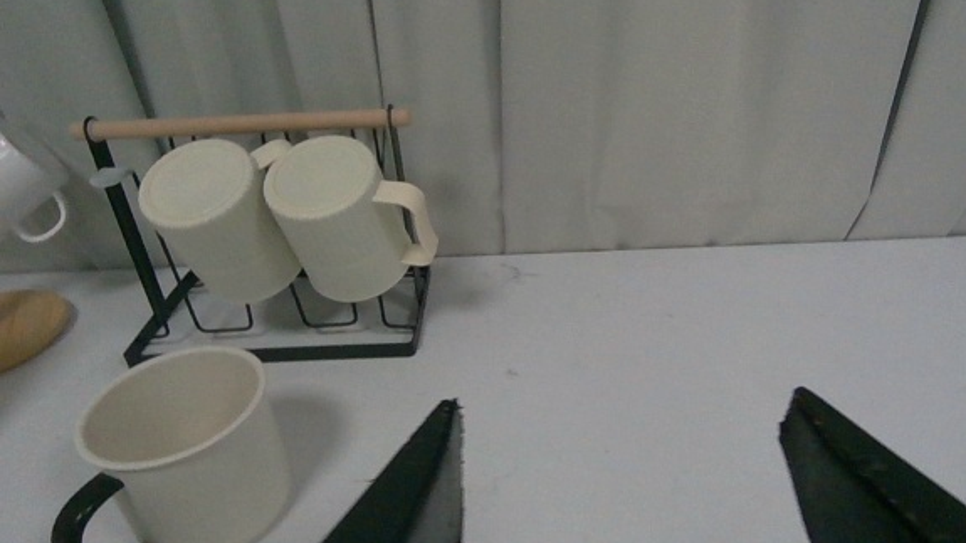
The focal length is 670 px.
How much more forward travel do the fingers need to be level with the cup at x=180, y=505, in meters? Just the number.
0.150
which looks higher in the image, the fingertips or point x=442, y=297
point x=442, y=297
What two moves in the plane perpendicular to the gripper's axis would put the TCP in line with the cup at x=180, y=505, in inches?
left by 7.4, down by 8.1
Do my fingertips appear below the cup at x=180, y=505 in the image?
no
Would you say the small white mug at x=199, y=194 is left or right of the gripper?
left
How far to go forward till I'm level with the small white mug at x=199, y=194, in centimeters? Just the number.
31.3
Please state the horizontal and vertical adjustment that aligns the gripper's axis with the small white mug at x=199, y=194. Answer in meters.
left by 0.227, down by 0.109
